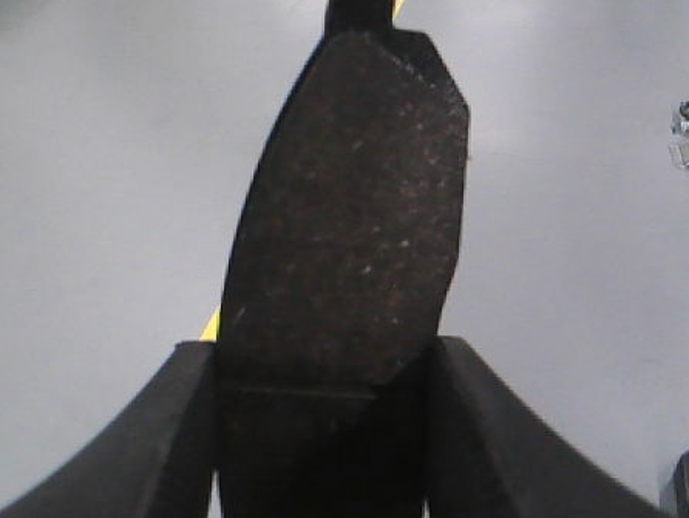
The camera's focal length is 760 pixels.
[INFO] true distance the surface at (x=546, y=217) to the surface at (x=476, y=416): 1.80 meters
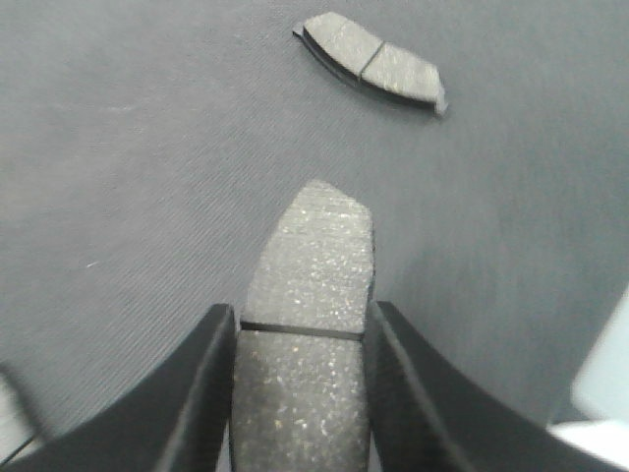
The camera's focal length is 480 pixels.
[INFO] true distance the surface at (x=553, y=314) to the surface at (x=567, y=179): 0.09 meters
